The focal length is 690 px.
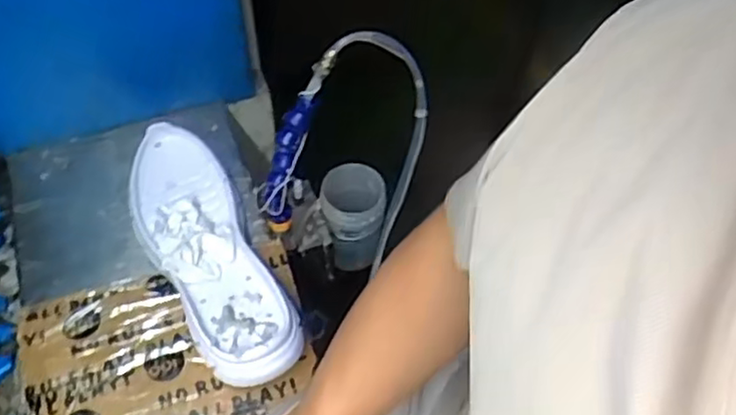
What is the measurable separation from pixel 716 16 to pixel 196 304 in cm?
49.1

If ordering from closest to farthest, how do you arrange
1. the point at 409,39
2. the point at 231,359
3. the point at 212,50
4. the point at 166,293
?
the point at 231,359 < the point at 166,293 < the point at 212,50 < the point at 409,39

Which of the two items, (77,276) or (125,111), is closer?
(77,276)

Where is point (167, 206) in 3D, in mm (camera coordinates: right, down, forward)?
(-196, -1, 673)

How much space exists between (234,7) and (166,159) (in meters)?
0.185

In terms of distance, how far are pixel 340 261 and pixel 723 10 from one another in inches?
24.16

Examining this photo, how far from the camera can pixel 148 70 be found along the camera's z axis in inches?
31.05

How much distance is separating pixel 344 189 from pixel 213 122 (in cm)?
16.9

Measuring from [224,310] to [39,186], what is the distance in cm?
26.8

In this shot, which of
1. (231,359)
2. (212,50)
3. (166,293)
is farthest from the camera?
(212,50)

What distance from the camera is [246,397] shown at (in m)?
0.591

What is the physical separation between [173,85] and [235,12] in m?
0.120

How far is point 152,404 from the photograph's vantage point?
0.585m

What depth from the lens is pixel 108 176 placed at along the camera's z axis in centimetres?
72.9

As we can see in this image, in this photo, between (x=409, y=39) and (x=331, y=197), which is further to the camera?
(x=409, y=39)

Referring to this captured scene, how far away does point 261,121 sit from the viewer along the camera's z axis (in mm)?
830

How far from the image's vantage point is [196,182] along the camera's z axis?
0.704m

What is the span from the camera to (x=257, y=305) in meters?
0.612

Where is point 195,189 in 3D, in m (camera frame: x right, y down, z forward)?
(-0.176, -0.019, 0.703)

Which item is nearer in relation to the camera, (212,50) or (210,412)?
(210,412)

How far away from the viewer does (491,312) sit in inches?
11.78

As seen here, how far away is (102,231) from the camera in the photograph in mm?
696

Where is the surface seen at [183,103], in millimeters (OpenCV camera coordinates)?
(-225, -126, 840)
